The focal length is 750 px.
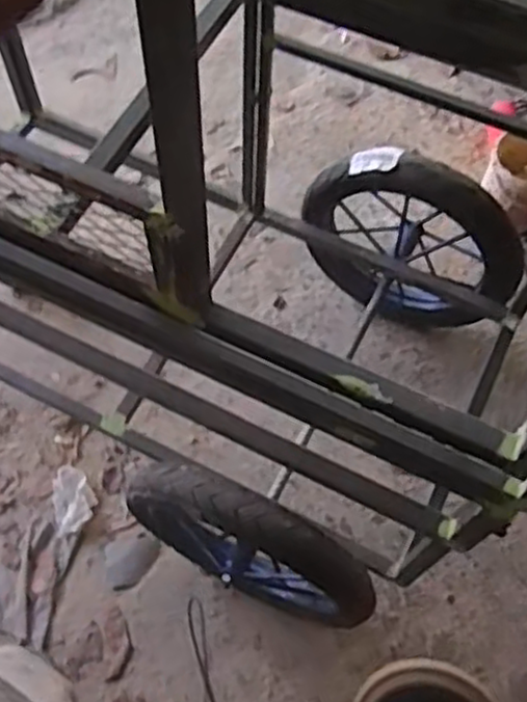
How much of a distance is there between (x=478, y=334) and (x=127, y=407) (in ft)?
2.977

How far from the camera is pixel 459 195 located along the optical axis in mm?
1484

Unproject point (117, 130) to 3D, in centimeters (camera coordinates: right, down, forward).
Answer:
(-18.2, -27.6, 94.1)

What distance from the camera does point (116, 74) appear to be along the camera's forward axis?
2.329 m

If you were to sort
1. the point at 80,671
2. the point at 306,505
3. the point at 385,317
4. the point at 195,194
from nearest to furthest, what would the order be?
the point at 195,194 → the point at 80,671 → the point at 306,505 → the point at 385,317

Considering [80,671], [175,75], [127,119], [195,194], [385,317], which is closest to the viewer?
[175,75]

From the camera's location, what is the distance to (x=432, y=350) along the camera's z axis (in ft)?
6.154

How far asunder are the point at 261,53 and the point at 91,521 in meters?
1.004

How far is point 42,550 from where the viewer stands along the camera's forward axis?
5.172ft

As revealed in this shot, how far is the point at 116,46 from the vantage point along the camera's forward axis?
7.579 feet

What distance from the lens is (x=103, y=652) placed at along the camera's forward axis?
1475 mm

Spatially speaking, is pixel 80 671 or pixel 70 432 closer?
pixel 80 671

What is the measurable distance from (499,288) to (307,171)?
2.531ft

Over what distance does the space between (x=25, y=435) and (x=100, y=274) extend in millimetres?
1020

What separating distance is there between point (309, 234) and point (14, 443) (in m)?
0.819

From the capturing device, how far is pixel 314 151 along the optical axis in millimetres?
2185

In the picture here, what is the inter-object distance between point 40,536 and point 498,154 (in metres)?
1.417

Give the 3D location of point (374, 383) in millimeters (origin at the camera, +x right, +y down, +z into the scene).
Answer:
(113, 34, 773)

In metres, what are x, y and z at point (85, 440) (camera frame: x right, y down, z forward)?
(-0.403, 0.204, 1.686)

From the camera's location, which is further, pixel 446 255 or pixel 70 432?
pixel 446 255

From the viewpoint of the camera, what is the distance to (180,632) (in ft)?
4.953

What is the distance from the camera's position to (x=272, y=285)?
1.941 meters

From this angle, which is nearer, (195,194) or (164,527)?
(195,194)
